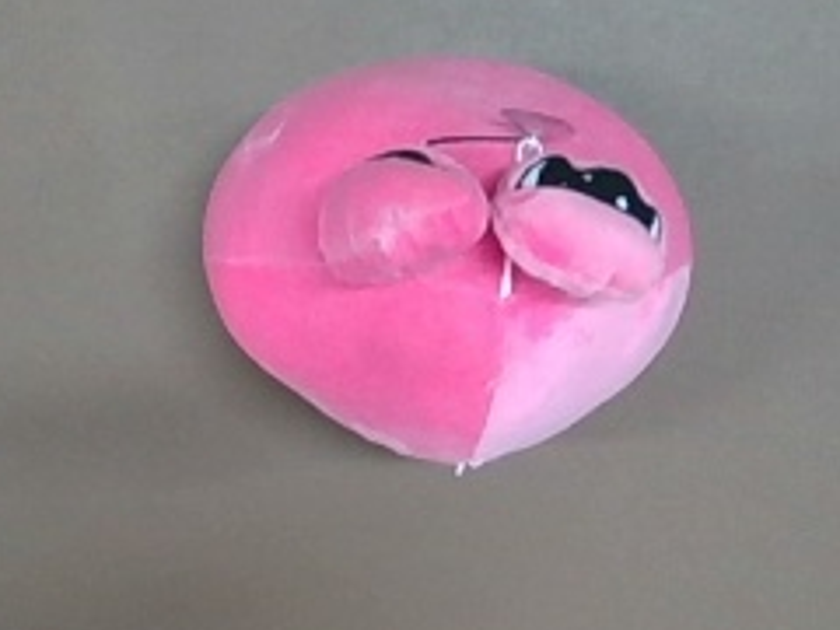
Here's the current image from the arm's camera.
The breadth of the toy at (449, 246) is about 0.167 metres.
